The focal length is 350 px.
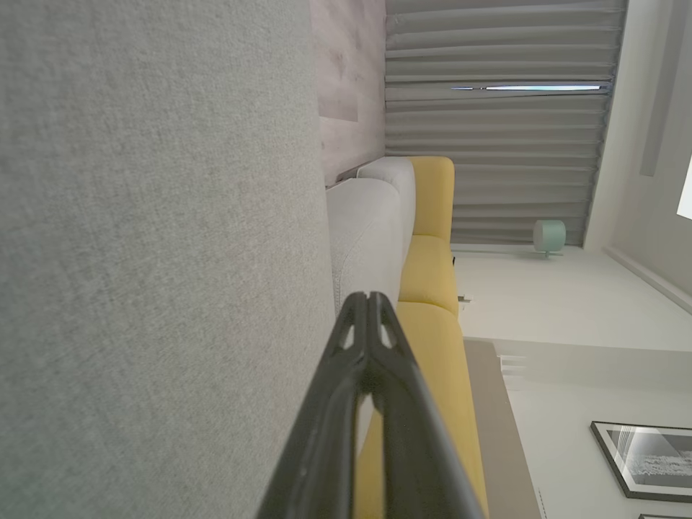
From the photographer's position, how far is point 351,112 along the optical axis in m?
2.04

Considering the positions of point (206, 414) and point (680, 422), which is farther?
point (680, 422)

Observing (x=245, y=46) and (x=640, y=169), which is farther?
(x=640, y=169)

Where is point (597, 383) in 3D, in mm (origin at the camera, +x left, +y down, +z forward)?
(-1438, 708, 1887)

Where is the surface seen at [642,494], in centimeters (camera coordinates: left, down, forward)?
(-119.4, 94.6, 126.3)

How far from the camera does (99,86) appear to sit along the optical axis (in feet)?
0.38

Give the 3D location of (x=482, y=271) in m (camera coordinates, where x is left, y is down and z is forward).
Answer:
(-1.159, 0.100, 2.934)

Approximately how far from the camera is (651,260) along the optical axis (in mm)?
2717

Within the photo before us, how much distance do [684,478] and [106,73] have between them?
2152 millimetres

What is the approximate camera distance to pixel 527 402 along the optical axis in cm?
181.2

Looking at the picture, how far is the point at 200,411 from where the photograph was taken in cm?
16.5

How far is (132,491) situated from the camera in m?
0.13

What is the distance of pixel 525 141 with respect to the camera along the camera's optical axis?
3256 millimetres

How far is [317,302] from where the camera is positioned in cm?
33.2

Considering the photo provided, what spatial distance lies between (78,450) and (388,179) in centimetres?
170.9

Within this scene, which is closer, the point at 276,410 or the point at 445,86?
the point at 276,410

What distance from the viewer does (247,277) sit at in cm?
20.3

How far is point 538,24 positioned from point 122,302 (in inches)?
152.56

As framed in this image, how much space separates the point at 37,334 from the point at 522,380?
7.501ft

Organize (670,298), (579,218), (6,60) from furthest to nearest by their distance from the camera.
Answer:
(579,218) → (670,298) → (6,60)

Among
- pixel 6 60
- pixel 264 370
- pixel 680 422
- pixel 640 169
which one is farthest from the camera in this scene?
pixel 640 169

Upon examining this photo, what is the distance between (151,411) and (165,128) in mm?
112

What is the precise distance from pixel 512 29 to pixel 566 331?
8.651 ft
